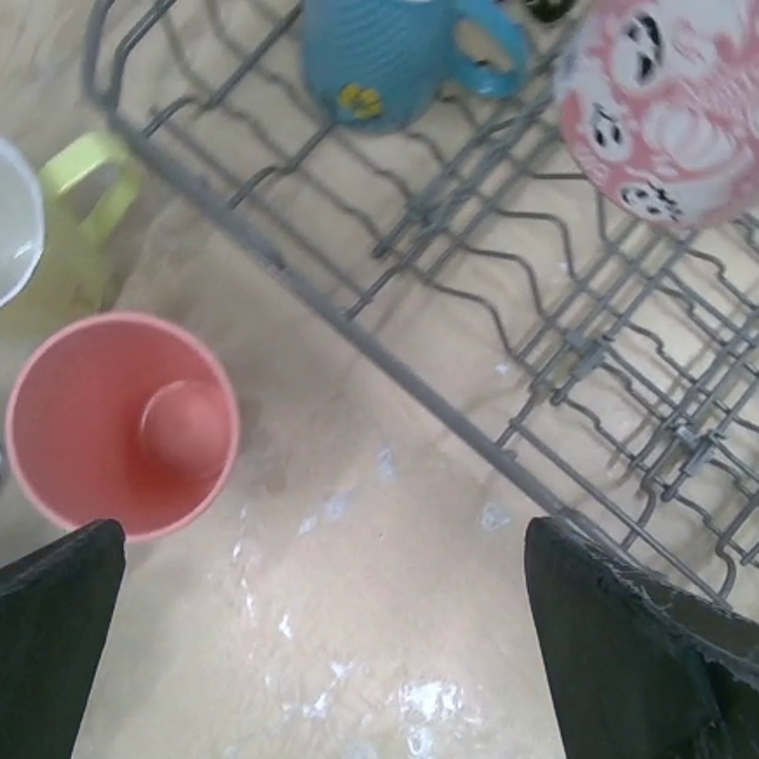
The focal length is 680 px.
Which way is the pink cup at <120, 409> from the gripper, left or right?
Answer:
Left.
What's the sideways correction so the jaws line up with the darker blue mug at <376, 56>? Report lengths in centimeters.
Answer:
1.8 centimeters to the right.
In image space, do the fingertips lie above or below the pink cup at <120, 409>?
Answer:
Below.
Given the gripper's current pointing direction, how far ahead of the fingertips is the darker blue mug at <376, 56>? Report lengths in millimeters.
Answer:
Around 255 millimeters.
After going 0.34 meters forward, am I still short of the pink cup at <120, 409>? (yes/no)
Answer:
No.
